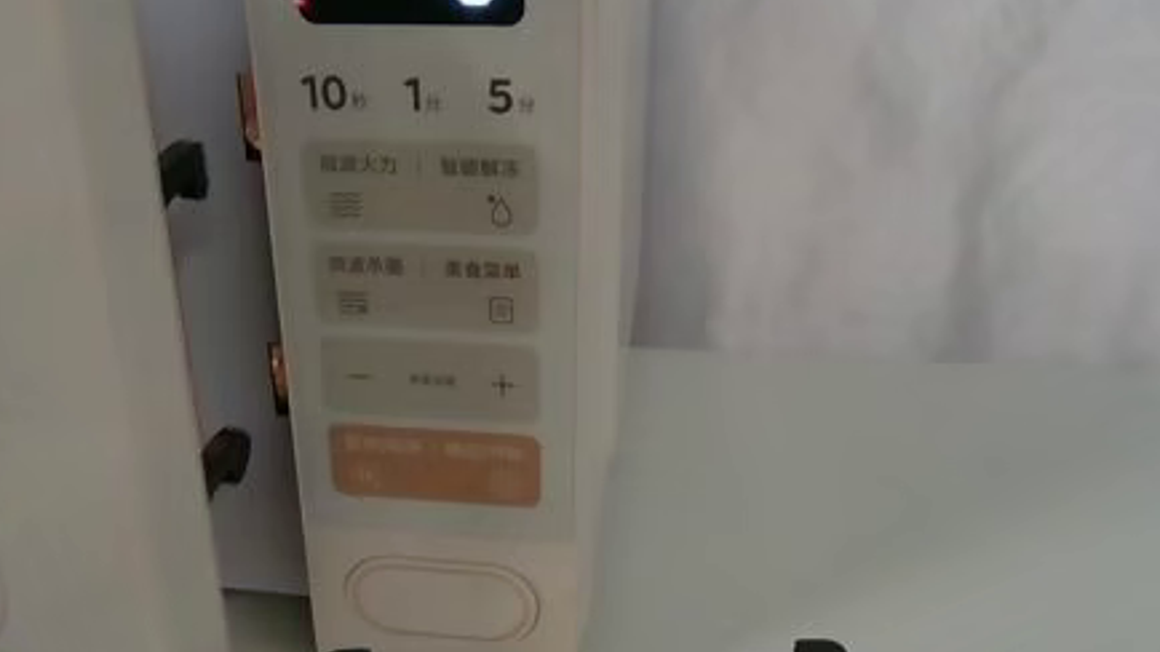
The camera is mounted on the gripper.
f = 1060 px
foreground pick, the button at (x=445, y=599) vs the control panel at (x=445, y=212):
the control panel
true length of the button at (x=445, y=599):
58 mm
